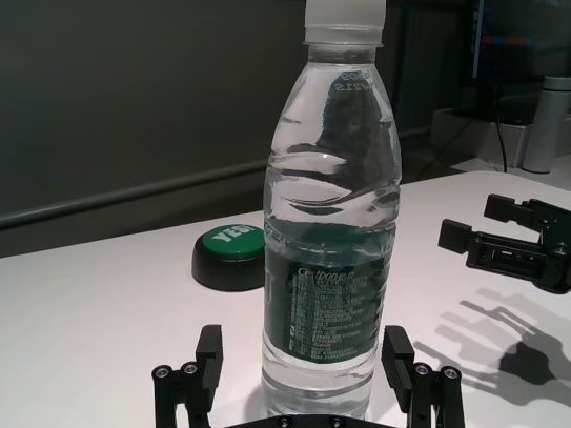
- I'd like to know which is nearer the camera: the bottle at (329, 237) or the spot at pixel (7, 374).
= bottle at (329, 237)
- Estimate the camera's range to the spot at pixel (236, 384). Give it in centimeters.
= 27.4
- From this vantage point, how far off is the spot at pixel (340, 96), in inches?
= 6.6
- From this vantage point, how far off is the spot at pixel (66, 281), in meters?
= 0.395
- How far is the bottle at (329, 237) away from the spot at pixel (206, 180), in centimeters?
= 68.9
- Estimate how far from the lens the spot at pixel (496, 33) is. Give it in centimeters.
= 83.0
